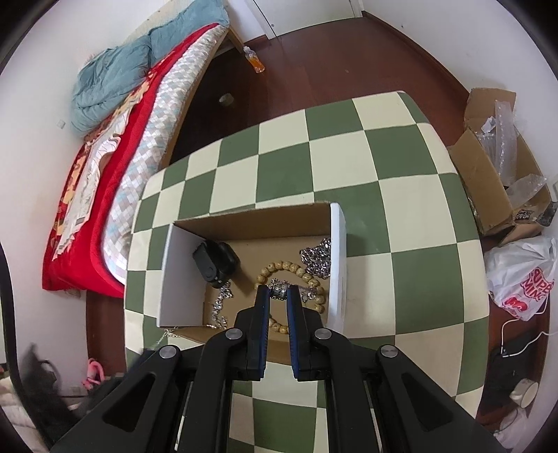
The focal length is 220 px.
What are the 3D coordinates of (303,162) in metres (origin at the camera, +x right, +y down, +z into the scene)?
(0.034, -0.096, 0.262)

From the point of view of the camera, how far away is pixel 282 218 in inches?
7.61

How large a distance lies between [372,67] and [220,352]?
1362 millimetres

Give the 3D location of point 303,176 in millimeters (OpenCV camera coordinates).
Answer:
(33, -74, 256)

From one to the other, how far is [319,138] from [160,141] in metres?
0.516

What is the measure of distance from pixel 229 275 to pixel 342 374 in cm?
17.7

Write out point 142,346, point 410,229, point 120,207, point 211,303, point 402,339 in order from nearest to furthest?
1. point 402,339
2. point 410,229
3. point 211,303
4. point 142,346
5. point 120,207

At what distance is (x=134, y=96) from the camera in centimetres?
93.5

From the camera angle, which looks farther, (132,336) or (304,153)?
(132,336)

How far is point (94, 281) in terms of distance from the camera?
48.1cm

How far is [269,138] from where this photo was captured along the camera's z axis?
0.300 meters

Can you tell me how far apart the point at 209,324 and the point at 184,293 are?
0.053 meters

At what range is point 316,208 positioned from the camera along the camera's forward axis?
0.168 meters

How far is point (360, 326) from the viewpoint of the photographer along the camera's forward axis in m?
0.183

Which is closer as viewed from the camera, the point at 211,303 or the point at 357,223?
the point at 357,223

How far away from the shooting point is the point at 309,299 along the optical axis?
20.6 centimetres

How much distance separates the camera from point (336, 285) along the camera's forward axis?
0.453ft
